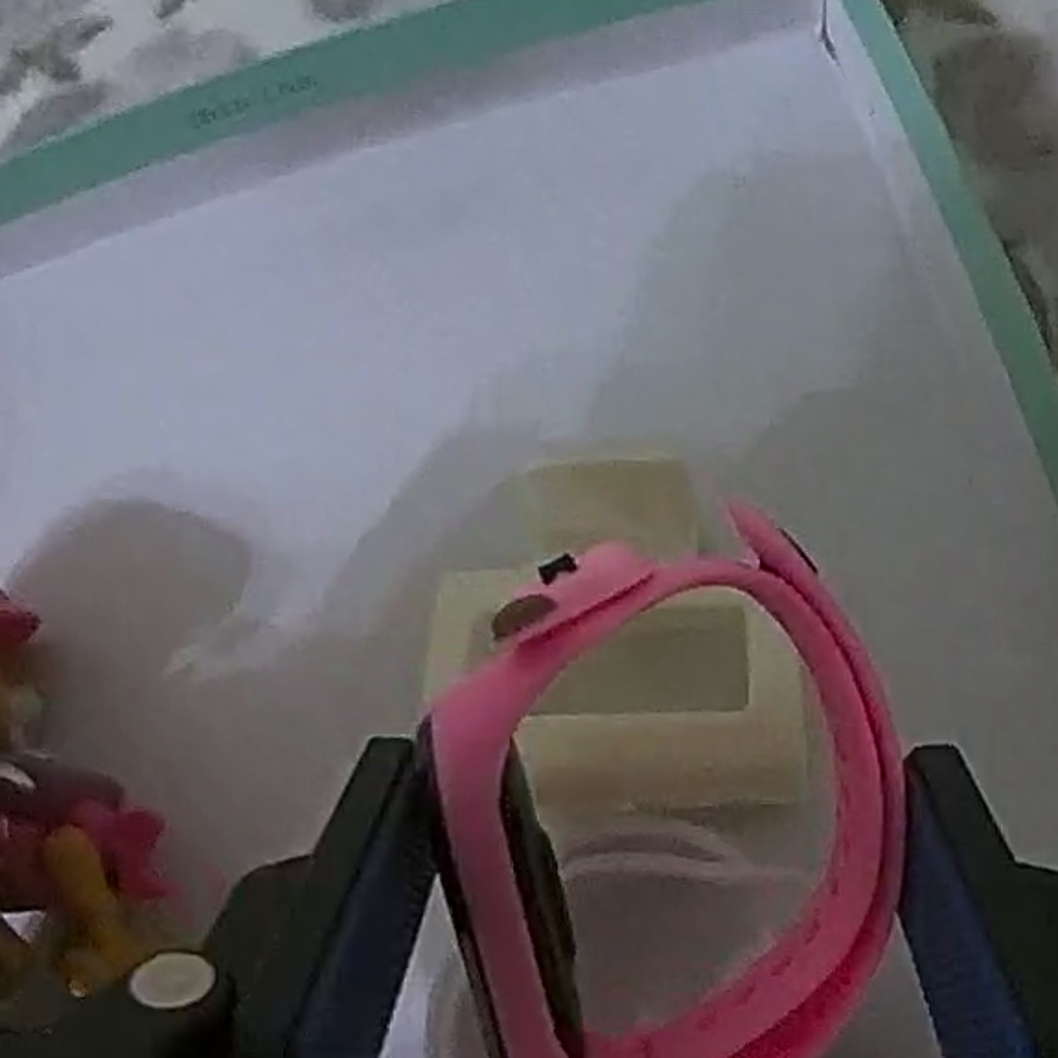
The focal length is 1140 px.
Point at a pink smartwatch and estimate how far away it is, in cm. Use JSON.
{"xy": [735, 1046], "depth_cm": 10.9}
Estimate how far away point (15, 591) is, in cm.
19.0
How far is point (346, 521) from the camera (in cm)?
18.7
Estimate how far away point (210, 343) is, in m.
0.203
